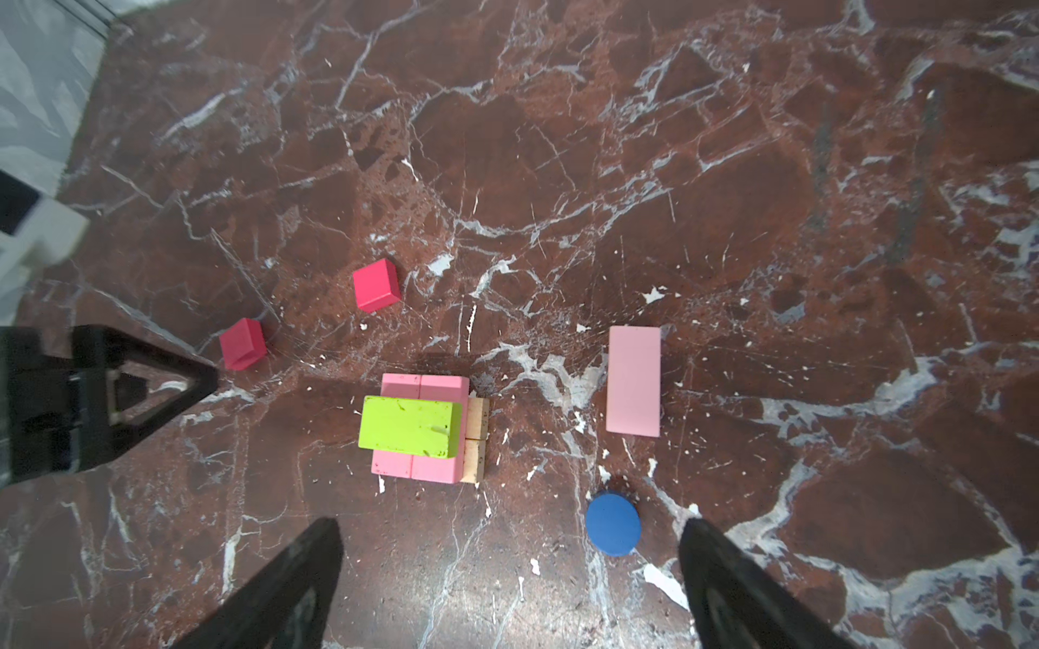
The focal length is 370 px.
Question: Seen from the camera, is the motion right or left when the hand shifts sideways from where the gripped lime-green bar seen at (413, 426) is to where the blue disc seen at (615, 525) is?
Answer: right

Question: Going to the gripped lime-green bar seen at (413, 426) after the red cube seen at (243, 345), would the gripper head right or left?
Answer: right

Question: If a person described the red cube seen at (243, 345) as being to the left of the pink bar seen at (633, 375) here, did they make an error?
Answer: no

Question: If I tell someone to run a cable straight from the camera to one object, which needs less cable, the blue disc seen at (615, 525) or the red cube seen at (243, 345)?
Answer: the blue disc

Question: Subtracting the camera distance of the red cube seen at (243, 345) from that of the blue disc seen at (615, 525), is the result positive or negative?
Answer: negative

